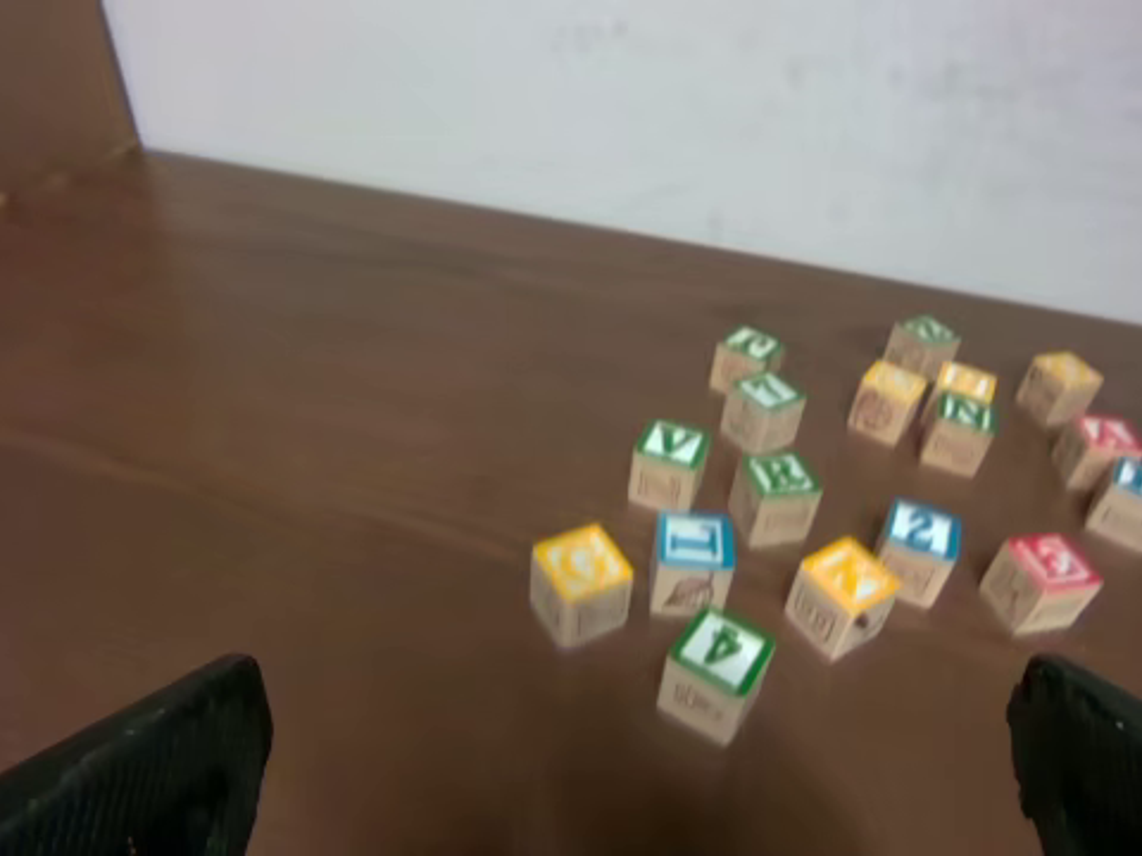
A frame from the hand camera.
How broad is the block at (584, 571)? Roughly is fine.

Edge to edge, the block at (584, 571) spans 4cm.

